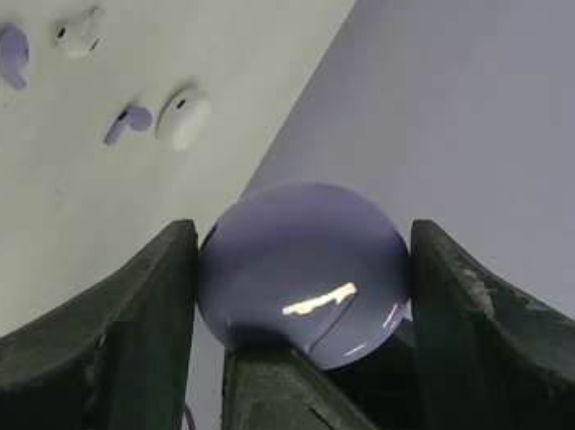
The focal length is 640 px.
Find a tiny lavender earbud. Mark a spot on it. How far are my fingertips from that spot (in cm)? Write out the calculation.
Where the fingertips would meet: at (301, 233), depth ≈ 14.9 cm
Tiny lavender earbud: at (12, 43), depth ≈ 26.6 cm
Forward = object depth - fingertip depth = 26.6 - 14.9 = 11.7 cm
Right of the fingertips ≈ -12.4 cm
Down from the fingertips ≈ -6.5 cm
Total distance = sqrt(forward^2 + right^2 + down^2) = sqrt(11.7^2 + (-12.4)^2 + (-6.5)^2) = 18.2 cm
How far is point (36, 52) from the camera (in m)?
0.291
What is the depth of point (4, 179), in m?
0.320
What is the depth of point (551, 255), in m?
0.764
